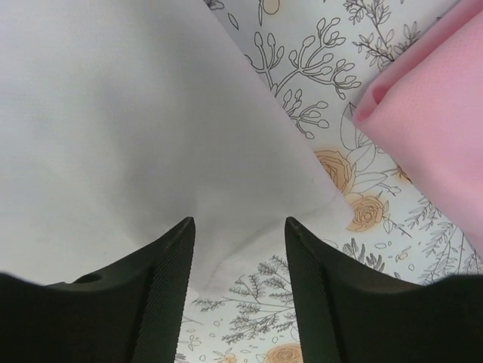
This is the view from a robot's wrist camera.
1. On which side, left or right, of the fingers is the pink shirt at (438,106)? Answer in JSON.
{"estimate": "right"}
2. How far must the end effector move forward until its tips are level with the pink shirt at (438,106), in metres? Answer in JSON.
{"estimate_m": 0.024}
